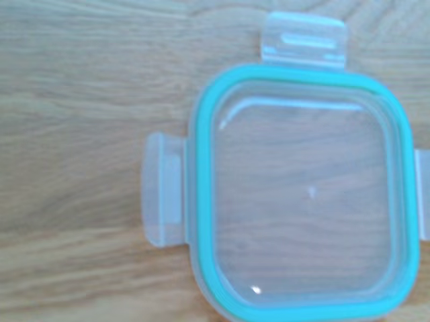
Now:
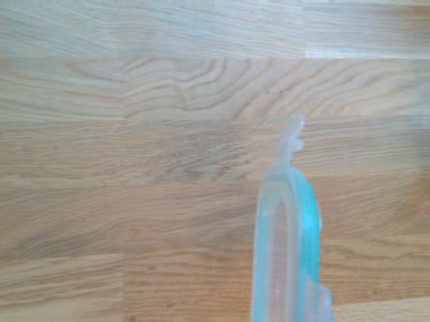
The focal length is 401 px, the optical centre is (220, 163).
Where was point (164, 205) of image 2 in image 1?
[251, 153]
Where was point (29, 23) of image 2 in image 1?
out of view
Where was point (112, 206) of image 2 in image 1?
[178, 151]
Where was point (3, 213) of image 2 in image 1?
[10, 155]
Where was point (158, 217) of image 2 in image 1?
[242, 170]
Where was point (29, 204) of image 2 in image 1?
[52, 143]
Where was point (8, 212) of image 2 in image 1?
[19, 153]
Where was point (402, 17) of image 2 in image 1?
out of view
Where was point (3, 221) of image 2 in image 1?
[11, 168]
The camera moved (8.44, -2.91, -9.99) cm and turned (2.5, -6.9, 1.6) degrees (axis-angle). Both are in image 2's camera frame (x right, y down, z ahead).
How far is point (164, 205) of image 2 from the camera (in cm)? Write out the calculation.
In image 1: (251, 153)
Lens distortion: small
With the camera's turn undone = (251, 153) rotated by (-2.5, 6.9, -1.6) degrees = (300, 169)
Parallax in x = 300 - 164 = 136 px
Pixels from centre = 300 - 220 = 80 px
Depth = (focal length * move right - pixels from centre * move ahead) / parallax = (401 * 8.44 - 80 * (-9.99)) / 136 = (3384.44 - (-799.2)) / 136 = 4183.64 / 136 = 30.8 cm
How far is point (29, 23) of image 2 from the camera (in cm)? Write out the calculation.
In image 1: out of view, so can't triangulate
Depth by eye ≈ 31.2 cm
